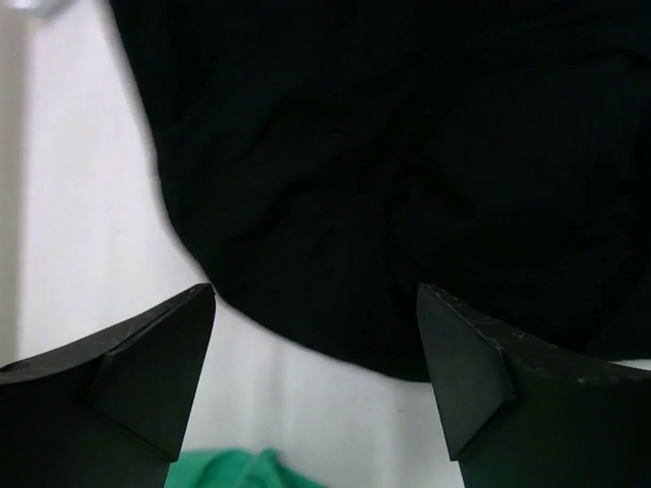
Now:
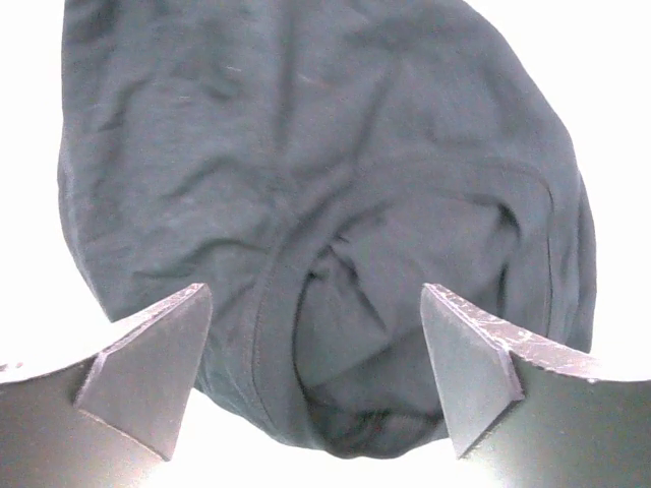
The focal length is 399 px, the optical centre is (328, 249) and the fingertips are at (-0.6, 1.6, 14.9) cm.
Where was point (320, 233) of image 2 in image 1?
[396, 161]
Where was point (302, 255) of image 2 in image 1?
[381, 182]
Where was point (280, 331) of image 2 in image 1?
[371, 265]
